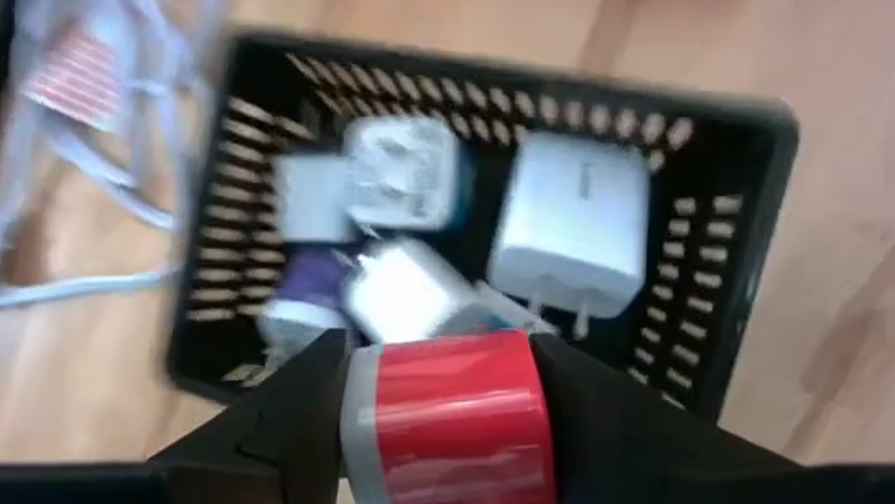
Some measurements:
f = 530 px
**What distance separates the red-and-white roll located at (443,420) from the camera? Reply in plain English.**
The depth of the red-and-white roll located at (443,420) is 8.1 cm.

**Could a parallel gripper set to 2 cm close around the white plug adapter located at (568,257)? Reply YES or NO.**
NO

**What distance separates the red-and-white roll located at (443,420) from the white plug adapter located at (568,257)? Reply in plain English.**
Measured point to point, the red-and-white roll located at (443,420) and the white plug adapter located at (568,257) are 9.4 cm apart.

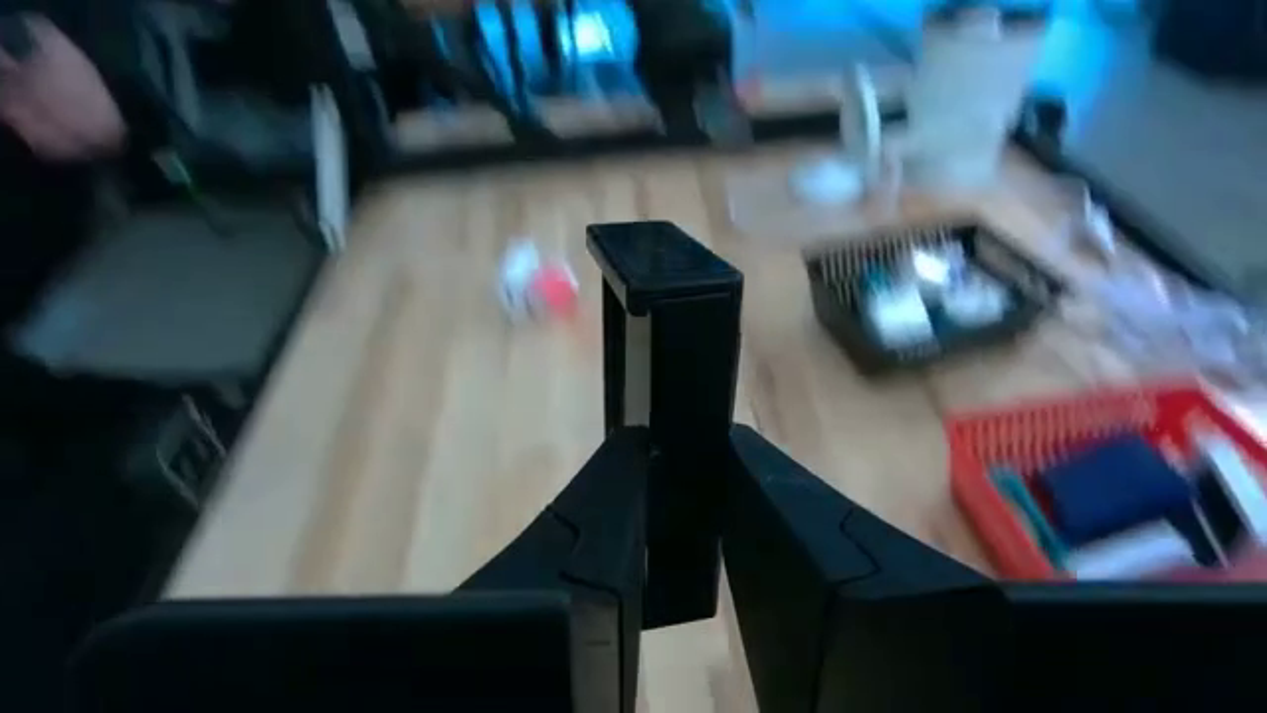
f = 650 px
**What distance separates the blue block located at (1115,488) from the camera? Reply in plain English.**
The depth of the blue block located at (1115,488) is 33.6 cm.

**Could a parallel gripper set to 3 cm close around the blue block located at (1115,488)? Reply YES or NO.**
NO

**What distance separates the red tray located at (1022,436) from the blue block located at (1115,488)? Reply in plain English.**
Measured point to point, the red tray located at (1022,436) and the blue block located at (1115,488) are 4.9 cm apart.

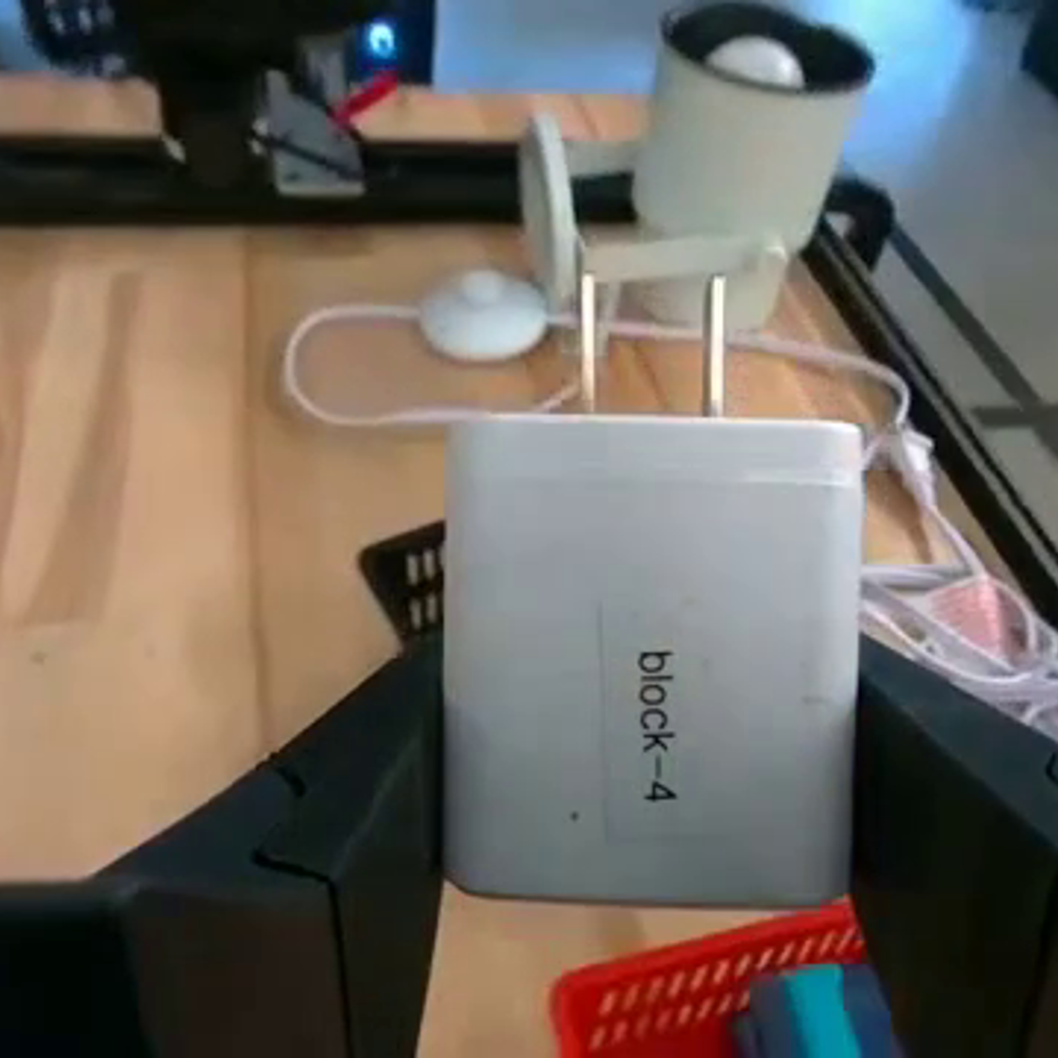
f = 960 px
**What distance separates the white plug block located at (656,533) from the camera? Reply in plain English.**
The depth of the white plug block located at (656,533) is 8.8 cm.

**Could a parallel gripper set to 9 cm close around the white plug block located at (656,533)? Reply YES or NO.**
YES

